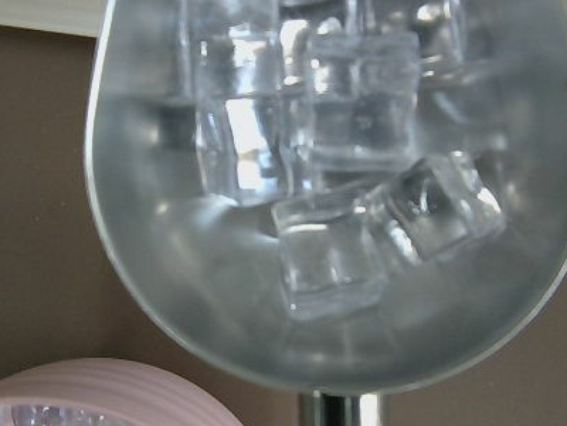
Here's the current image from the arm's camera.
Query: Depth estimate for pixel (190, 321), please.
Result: roughly 12.7 cm
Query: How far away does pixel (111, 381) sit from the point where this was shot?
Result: roughly 28.4 cm
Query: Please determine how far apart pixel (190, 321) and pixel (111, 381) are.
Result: roughly 17.6 cm
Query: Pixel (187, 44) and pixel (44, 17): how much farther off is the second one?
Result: roughly 16.4 cm
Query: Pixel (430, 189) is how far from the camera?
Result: roughly 13.5 cm
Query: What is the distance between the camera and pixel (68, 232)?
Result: roughly 34.2 cm
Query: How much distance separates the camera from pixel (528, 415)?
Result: roughly 33.3 cm
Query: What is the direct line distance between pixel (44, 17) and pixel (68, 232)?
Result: roughly 10.7 cm
